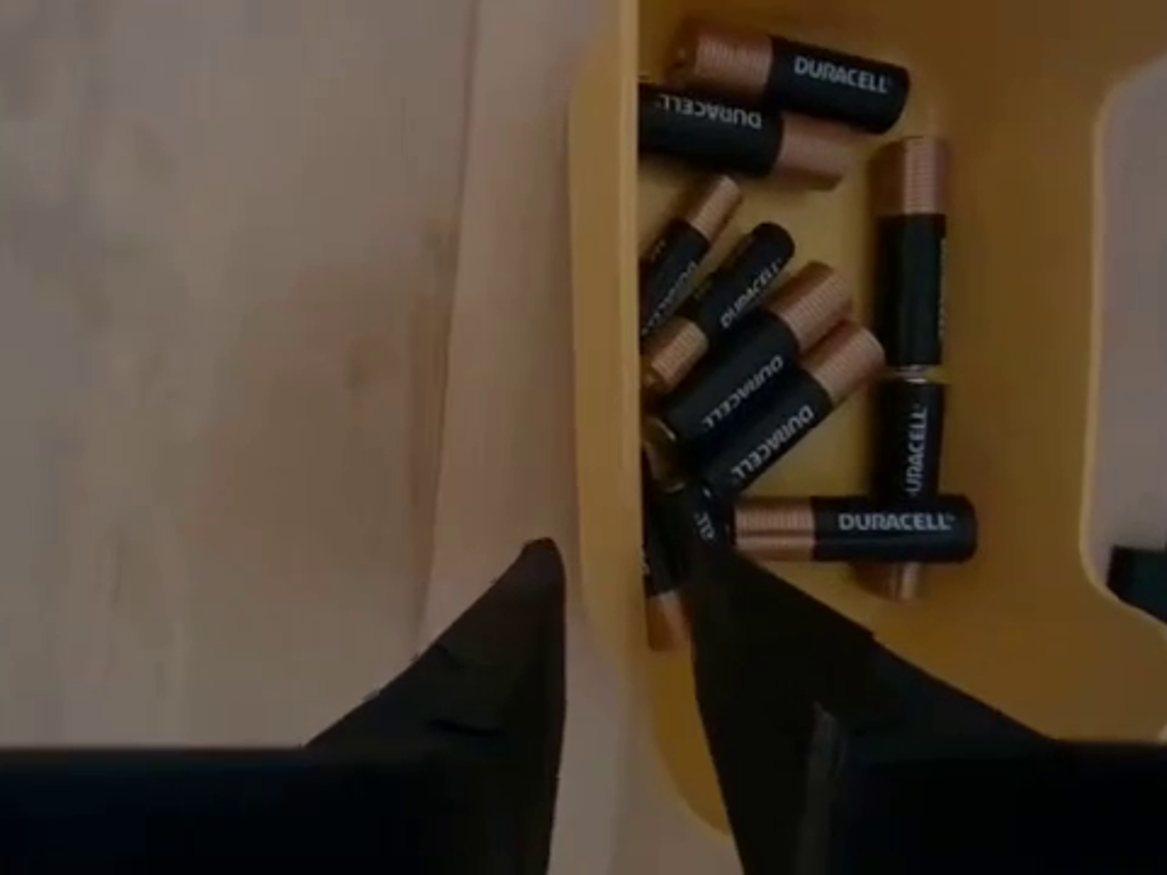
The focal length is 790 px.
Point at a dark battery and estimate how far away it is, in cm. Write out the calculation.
Location: (857, 526)
Opposite edges: (733, 529), (976, 529)
Size in the image = 976 − 733 = 243 px
Physical size ≈ 5.1 cm
Distance = focal length × physical size / size in the image = 790 × 5.1 / 243 = 16.6 cm
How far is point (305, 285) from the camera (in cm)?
15.1
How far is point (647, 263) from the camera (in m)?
0.159
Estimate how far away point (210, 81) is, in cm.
14.3
